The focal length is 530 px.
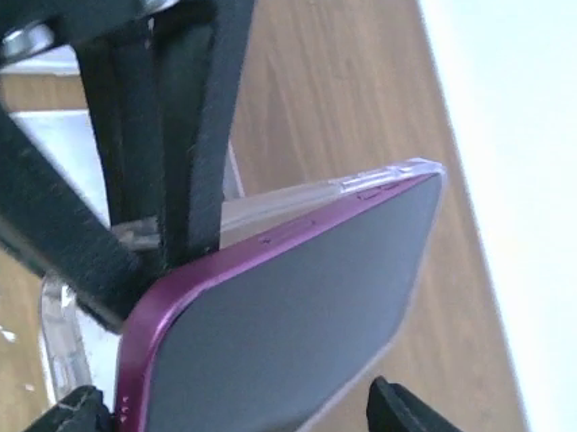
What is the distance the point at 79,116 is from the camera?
293 mm

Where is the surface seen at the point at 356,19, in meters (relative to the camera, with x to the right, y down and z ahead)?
(0.059, -0.174, 0.480)

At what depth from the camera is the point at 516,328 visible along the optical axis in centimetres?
54.0

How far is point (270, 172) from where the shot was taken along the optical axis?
1.244 ft

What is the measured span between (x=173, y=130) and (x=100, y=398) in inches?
1.83

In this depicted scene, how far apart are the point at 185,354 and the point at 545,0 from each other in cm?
52.5

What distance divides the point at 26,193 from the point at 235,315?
0.138 ft

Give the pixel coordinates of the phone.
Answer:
[277,354]

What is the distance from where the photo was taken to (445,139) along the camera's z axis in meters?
0.529

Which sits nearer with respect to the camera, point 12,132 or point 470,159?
point 12,132

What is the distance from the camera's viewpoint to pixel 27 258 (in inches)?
3.07

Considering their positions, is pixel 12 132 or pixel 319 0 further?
pixel 319 0

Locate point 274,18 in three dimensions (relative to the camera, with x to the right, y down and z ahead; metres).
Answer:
(-0.011, -0.154, 0.416)

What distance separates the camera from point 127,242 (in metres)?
0.100

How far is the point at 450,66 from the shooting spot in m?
0.564

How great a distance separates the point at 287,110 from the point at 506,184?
260 millimetres

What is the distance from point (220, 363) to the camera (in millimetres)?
95

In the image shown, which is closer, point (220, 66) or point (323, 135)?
point (220, 66)
